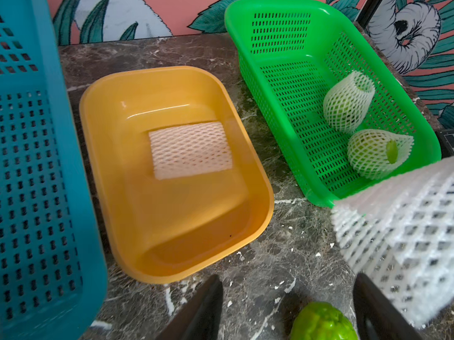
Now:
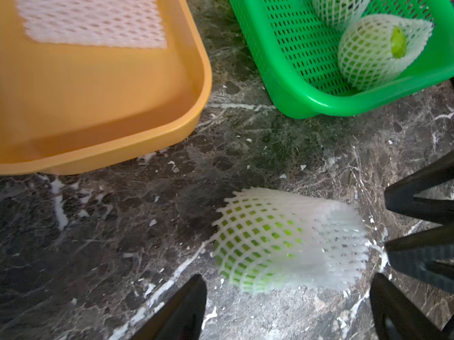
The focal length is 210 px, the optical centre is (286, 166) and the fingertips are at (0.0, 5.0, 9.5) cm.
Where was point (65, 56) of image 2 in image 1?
[174, 186]
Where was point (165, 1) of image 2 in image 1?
[232, 138]
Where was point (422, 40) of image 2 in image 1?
[408, 149]
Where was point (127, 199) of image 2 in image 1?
[212, 286]
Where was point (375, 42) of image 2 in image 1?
[375, 152]
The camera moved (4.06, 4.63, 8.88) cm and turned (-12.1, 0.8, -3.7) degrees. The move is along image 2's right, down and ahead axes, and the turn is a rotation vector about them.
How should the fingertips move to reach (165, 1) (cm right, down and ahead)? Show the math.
Match in image 1: (232, 138)
Lens distortion: small
Without the rotation = (232, 138) rotated by (12.1, -0.8, 3.7) degrees = (229, 87)
Disparity in y = 87 − 1 = 86 px
Pixels from centre = 87 − 166 = -79 px
Depth = (focal length × move down − pixels from centre × move ahead) ÷ disparity = (210 × 4.63 − (-79) × 8.88) ÷ 86 = (972.3 − (-701.52)) ÷ 86 = 1673.82 ÷ 86 = 19.5 cm
Right of the camera ≈ -11.3 cm
Down from the camera ≈ -14.4 cm
Offset = (right, down, depth) − fingertips = (-11.3, -14.4, 19.5) − (0.0, 5.0, 9.5) = (-11.3, -19.4, 10.0) cm
If I closed now, would that point be between the fingertips? no
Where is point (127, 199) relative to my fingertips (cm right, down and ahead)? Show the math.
Match in image 1: (212, 286)
Lens distortion: small
Without the rotation = (212, 286) rotated by (12.1, -0.8, 3.7) degrees = (210, 229)
Disparity in x = 210 − 127 = 83 px
Pixels from centre = 210 − 286 = -76 px
Depth = (focal length × move right − pixels from centre × move ahead) ÷ disparity = (210 × 4.06 − (-76) × 8.88) ÷ 83 = (852.6 − (-674.88)) ÷ 83 = 1527.48 ÷ 83 = 18.4 cm
Right of the camera ≈ -13.9 cm
Down from the camera ≈ 2.7 cm
Offset = (right, down, depth) − fingertips = (-13.9, 2.7, 18.4) − (0.0, 5.0, 9.5) = (-13.9, -2.3, 8.9) cm
If I closed now, would that point be between the fingertips? no
